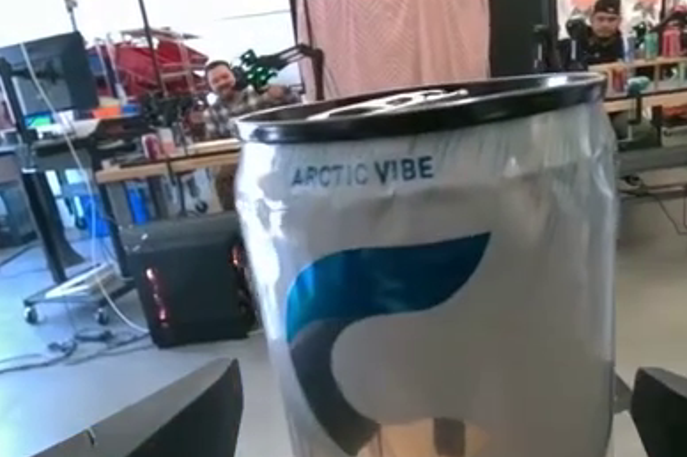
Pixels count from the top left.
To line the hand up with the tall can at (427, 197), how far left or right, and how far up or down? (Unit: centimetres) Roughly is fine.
Left by 1 centimeter, then up by 4 centimeters
